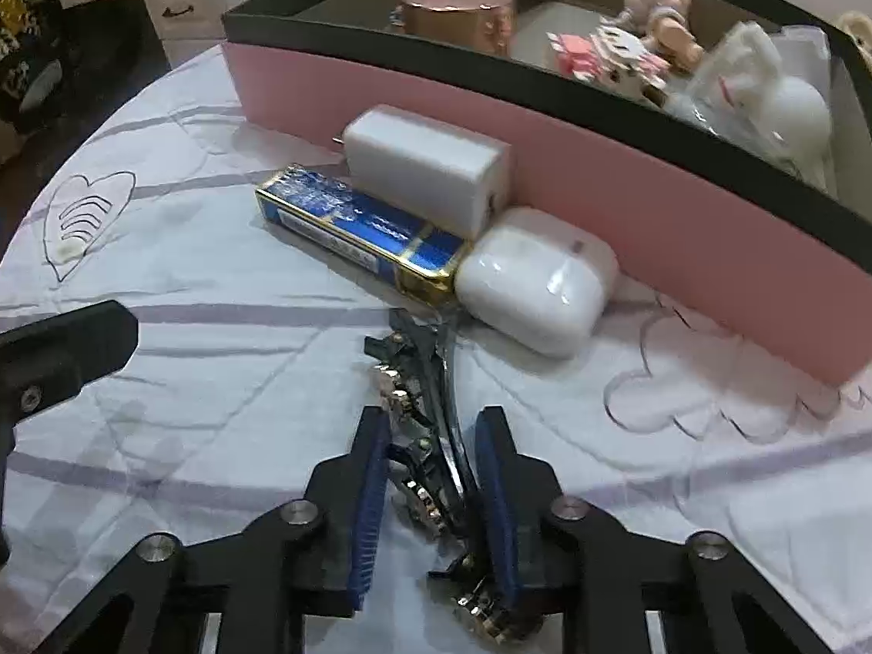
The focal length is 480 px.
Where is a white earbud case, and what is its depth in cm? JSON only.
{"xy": [535, 277], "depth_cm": 13.1}
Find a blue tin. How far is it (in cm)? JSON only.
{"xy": [362, 227], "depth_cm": 15.0}
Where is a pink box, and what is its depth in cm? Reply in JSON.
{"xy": [593, 169], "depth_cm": 12.6}
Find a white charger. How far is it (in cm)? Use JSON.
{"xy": [427, 173], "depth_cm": 13.6}
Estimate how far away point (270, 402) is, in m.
0.129
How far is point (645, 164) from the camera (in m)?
0.115
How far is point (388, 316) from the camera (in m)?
0.144
